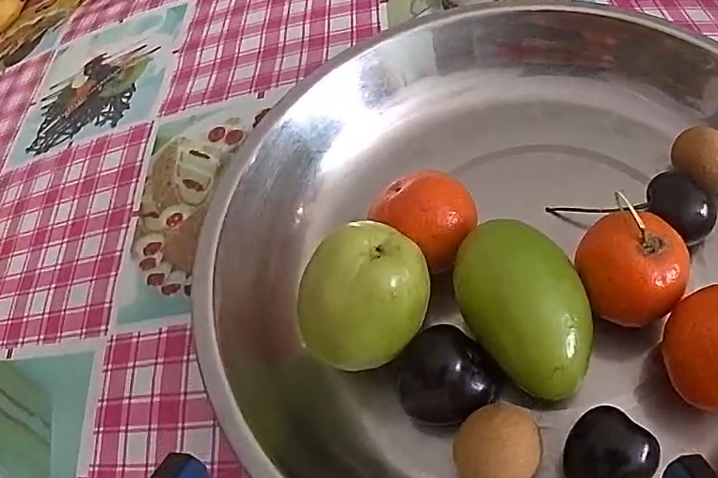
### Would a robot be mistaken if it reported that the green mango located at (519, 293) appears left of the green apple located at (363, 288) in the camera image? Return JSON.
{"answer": "yes"}

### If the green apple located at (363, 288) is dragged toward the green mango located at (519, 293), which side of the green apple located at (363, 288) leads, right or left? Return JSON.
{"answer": "right"}

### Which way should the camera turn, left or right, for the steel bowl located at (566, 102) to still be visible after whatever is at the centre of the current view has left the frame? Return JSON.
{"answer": "right"}

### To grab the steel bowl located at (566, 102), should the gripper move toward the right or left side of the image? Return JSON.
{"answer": "right"}

